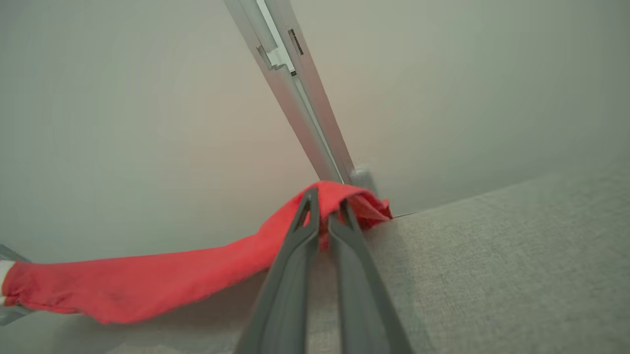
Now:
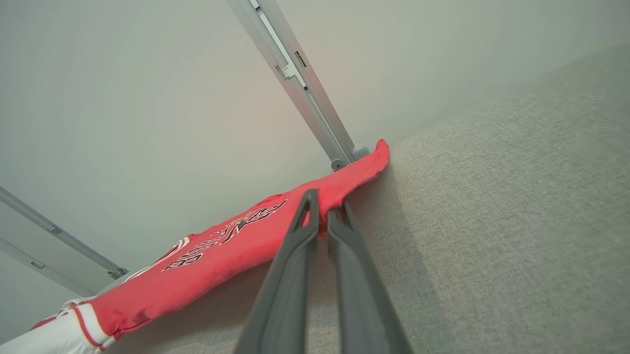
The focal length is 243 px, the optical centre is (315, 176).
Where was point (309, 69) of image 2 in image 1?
[307, 58]
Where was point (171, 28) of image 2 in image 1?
out of view
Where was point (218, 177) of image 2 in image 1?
[170, 182]
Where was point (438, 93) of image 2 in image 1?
[473, 117]
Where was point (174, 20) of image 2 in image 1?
out of view
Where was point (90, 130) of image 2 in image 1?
out of view
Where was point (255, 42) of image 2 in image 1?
[229, 6]
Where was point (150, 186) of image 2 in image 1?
[79, 183]
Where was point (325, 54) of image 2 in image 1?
[333, 40]
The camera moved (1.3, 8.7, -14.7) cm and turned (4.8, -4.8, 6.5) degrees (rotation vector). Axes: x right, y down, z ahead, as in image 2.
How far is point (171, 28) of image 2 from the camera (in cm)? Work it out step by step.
Same point in image 1: out of view, so can't triangulate
Estimated depth ≈ 47.5 cm
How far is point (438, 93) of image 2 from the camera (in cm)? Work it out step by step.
Same point in image 1: (473, 117)
Lens distortion: small
Without the rotation = (473, 117) rotated by (-4.8, 4.8, -6.5) degrees = (493, 116)
Disparity in x = 493 - 438 = 55 px
Pixels from centre = 493 - 315 = 178 px
Depth = (focal length · move right - pixels from centre · move ahead) / disparity = (243 · 1.3 - 178 · (-14.7)) / 55 = (315.9 - (-2616.6)) / 55 = 2932.5 / 55 = 53.3 cm
